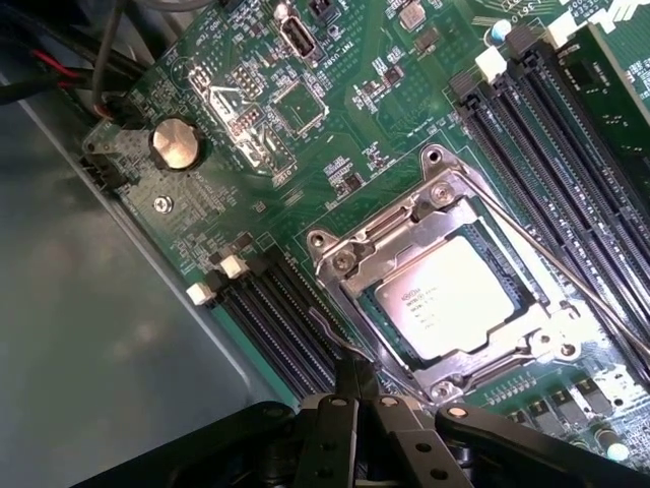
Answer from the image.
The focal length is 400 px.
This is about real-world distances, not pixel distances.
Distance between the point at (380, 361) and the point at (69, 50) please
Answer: Straight line: 7.6 inches.
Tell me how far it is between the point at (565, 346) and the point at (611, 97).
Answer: 3.8 inches or so.
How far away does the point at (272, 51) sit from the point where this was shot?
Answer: 6.0 inches or so.
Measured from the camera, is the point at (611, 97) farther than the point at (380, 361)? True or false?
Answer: False.
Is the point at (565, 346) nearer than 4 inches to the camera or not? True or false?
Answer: False.
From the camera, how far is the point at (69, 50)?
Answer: Approximately 6.8 inches.
